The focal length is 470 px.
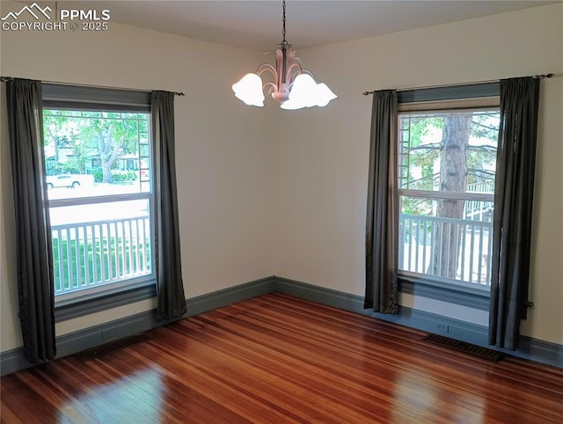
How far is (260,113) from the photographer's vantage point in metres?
5.37

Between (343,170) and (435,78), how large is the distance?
128 centimetres

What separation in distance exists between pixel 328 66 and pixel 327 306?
2.57m

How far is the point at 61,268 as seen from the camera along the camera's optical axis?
396 centimetres

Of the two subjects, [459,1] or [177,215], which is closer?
[459,1]

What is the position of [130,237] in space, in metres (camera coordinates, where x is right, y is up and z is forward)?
(-1.42, -0.24, 4.43)

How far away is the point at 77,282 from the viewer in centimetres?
408

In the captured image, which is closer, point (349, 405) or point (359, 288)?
point (349, 405)

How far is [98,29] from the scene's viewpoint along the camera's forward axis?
3885 millimetres

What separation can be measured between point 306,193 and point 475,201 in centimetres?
185

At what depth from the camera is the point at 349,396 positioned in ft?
10.8

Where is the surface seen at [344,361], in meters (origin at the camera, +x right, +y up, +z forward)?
(0.51, -1.22, 3.85)

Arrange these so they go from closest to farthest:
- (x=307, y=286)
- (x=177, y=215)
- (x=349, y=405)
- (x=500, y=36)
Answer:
(x=349, y=405)
(x=500, y=36)
(x=177, y=215)
(x=307, y=286)

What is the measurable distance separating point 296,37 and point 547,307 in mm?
3221

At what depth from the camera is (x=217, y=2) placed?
3404 mm

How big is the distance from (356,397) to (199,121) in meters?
2.98

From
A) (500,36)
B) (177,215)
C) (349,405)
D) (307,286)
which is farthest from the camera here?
(307,286)

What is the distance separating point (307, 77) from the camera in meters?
2.43

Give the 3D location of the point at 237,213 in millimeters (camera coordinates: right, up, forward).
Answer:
(-488, -15, 5281)

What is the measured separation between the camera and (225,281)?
17.2 ft

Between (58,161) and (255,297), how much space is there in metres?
2.65

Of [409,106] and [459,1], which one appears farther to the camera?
[409,106]

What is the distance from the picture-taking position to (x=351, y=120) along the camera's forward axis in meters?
4.77
